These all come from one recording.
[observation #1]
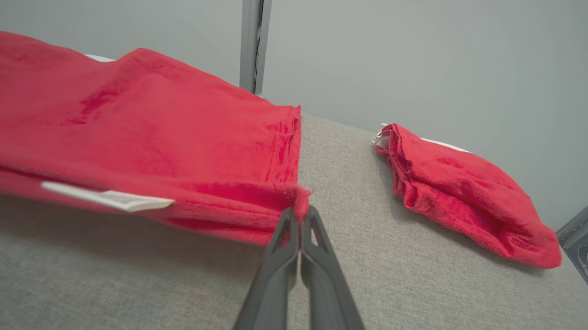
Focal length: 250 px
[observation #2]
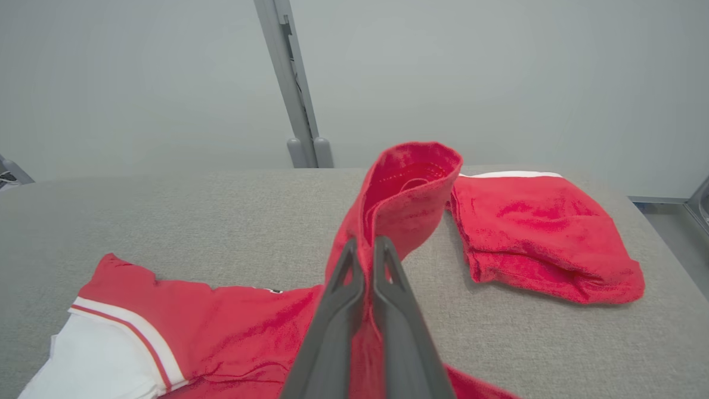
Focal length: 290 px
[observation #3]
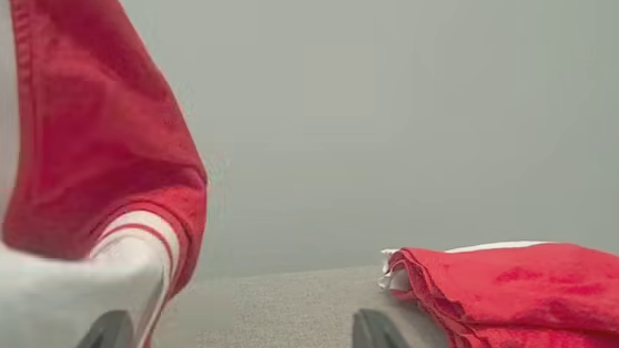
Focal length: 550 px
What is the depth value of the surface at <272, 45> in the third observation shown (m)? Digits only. 0.711
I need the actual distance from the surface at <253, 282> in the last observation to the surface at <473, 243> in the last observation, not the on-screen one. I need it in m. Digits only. 0.464
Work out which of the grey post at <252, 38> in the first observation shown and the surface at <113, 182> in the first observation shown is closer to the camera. surface at <113, 182> in the first observation shown
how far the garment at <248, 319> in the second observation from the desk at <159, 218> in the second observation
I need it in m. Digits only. 0.232
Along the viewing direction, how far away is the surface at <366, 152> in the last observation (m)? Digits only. 0.761
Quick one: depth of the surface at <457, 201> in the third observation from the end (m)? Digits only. 0.209
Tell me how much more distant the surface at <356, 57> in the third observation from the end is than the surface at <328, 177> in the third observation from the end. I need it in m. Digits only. 0.377
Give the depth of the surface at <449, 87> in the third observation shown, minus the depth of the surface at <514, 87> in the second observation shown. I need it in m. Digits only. 0.133
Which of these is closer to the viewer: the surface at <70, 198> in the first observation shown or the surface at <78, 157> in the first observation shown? surface at <70, 198> in the first observation shown
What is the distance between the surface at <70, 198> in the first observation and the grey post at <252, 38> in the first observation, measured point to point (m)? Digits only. 0.632
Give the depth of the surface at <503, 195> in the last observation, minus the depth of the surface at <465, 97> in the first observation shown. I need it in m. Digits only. 0.196
